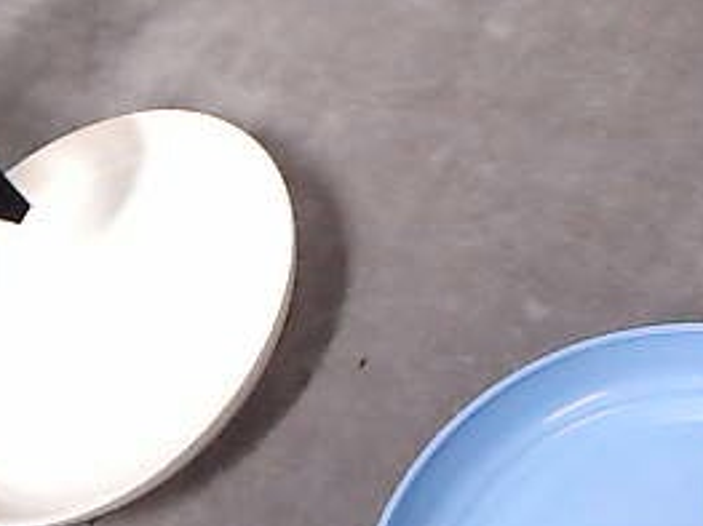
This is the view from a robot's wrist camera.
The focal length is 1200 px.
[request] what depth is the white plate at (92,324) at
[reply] About 0.512m.
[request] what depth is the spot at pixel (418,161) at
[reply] About 0.500m.
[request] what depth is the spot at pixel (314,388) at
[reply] About 0.457m.
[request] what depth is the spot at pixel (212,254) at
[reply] About 0.500m.
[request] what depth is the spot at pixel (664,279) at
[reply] About 0.429m.
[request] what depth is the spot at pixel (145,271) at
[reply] About 0.516m.
